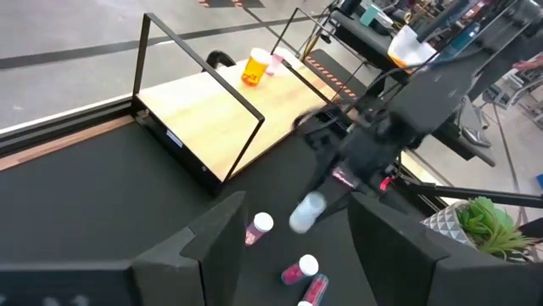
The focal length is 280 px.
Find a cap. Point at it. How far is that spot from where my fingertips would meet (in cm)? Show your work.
Where the fingertips would meet: pixel (299, 203), depth ≈ 11.0 cm
Cap: pixel (308, 263), depth ≈ 36.4 cm
Ahead = object depth − fingertip depth = 36.4 − 11.0 = 25.4 cm
Right of the fingertips ≈ 3.6 cm
Down from the fingertips ≈ 12.3 cm
Total distance = √(ahead² + right² + down²) = √(25.4² + 3.6² + 12.3²) = 28.5 cm
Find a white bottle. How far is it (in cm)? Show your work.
Position in the image: (310, 208)
Edges: (298, 205), (315, 218)
Size in the image = √((315 − 298)² + (218 − 205)²) = 21 px
True size ≈ 3.0 cm
Depth = focal length × true size ÷ size in the image = 280 × 3.0 ÷ 21 = 40.0 cm
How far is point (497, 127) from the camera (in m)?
4.357
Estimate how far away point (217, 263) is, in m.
0.068
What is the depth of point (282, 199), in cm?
49.2
